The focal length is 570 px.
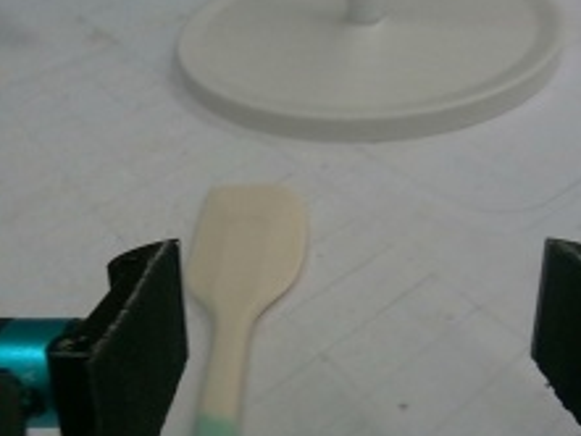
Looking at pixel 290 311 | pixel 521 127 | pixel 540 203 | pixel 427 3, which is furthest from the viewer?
pixel 427 3

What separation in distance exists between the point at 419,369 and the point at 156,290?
0.327ft

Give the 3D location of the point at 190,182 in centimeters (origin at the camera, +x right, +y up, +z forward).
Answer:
(-4.2, 1.5, 24.5)

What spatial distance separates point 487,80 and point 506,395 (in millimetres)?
157

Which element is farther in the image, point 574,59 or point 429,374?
point 574,59

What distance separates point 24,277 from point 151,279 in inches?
5.64

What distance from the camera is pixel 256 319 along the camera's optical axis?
7.22 inches

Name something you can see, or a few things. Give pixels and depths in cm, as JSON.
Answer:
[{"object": "spatula", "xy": [232, 321], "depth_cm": 18.3}]

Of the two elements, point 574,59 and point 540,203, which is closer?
point 540,203

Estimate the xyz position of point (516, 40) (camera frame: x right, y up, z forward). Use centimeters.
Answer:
(11.2, 8.8, 28.7)

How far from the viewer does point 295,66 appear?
0.290 metres

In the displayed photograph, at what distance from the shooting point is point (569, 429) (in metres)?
0.145

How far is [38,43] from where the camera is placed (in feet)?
1.235

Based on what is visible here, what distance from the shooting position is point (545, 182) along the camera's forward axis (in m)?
0.222

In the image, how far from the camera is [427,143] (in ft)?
0.816

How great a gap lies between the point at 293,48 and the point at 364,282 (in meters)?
0.162

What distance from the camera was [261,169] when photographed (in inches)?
9.70

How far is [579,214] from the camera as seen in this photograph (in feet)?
0.676
